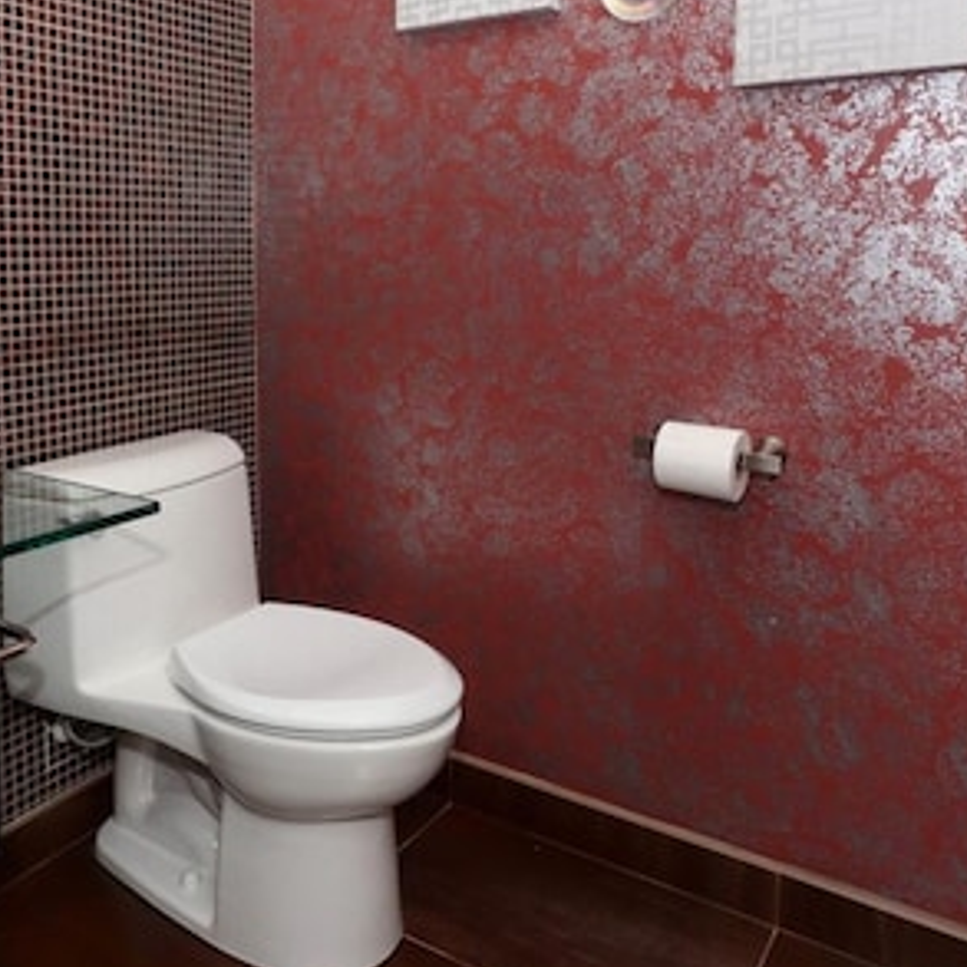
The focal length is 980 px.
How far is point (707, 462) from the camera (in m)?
1.551
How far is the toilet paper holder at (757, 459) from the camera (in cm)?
155.9
